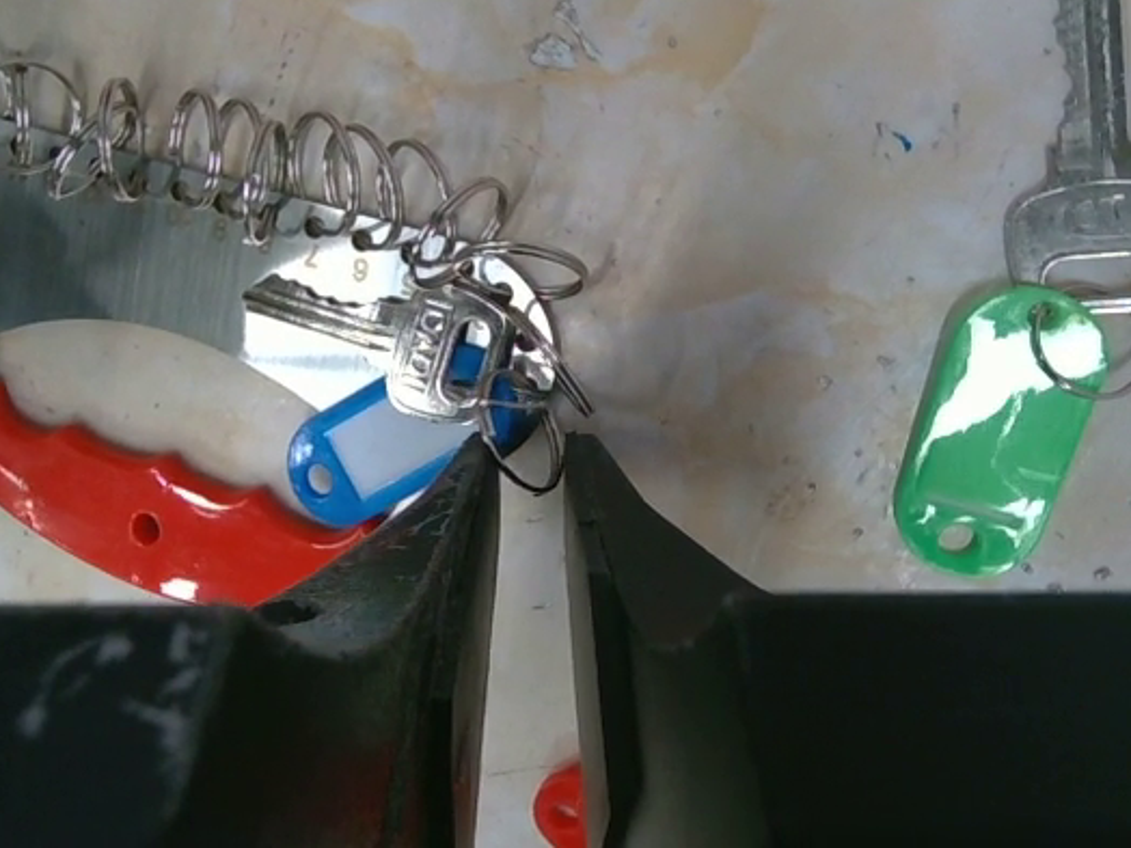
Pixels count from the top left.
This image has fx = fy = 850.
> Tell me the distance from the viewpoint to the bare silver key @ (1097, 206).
About 12.6 cm.
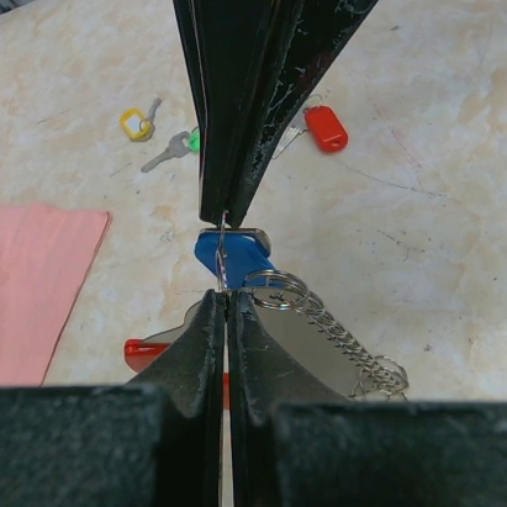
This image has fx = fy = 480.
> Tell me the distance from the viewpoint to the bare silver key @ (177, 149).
About 41.7 cm.
